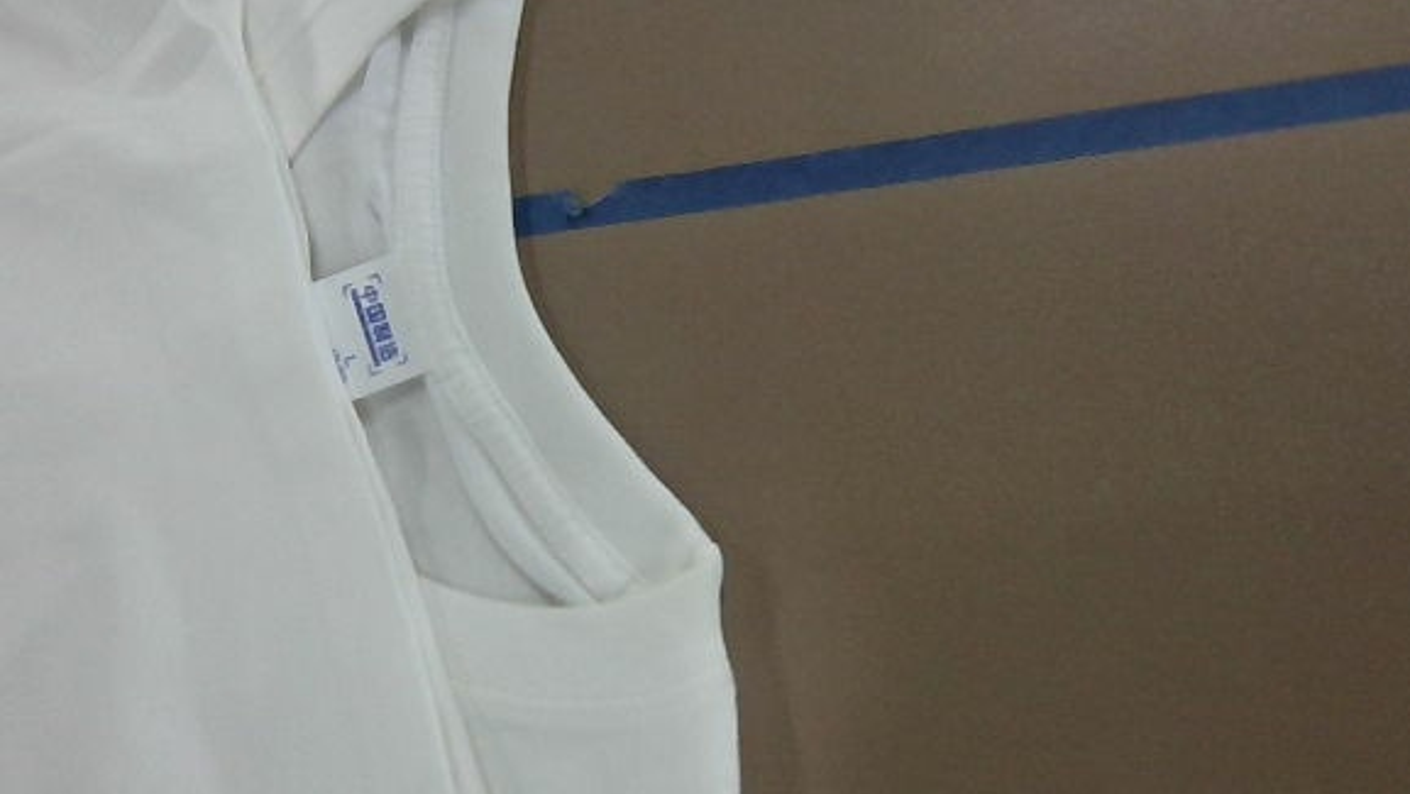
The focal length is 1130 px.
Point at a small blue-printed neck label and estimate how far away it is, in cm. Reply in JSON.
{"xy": [355, 299], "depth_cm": 27.1}
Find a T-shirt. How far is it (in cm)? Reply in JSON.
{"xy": [360, 611], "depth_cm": 25.8}
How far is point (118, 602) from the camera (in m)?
0.275
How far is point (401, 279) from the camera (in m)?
0.270
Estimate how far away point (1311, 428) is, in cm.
22.6
